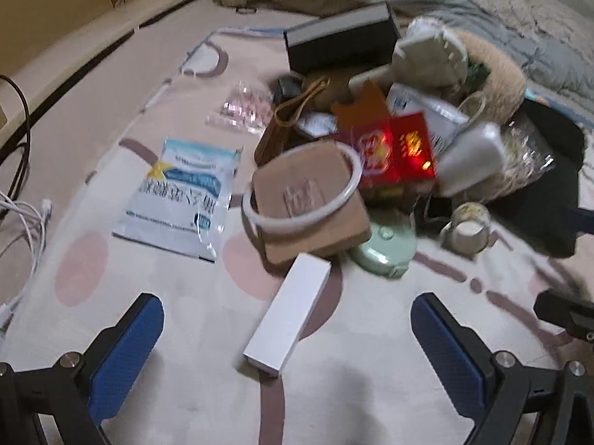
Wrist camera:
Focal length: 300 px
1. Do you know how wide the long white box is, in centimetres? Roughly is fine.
Approx. 2cm.
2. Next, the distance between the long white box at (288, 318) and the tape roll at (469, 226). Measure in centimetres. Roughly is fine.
Approx. 15cm.
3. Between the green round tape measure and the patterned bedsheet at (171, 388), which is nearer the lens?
The patterned bedsheet.
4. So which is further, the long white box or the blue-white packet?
The blue-white packet.
